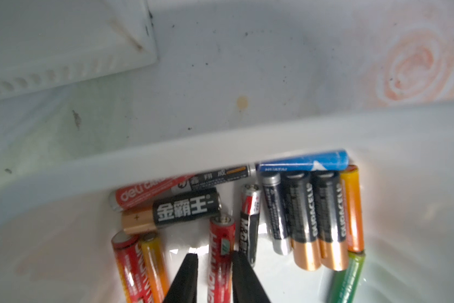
The batteries — real length?
2.0 in.
What's the batteries's width?
0.5 in.
Please give distance of the black-and-red battery at [250, 224] from the batteries at [301, 216].
1.0 in.
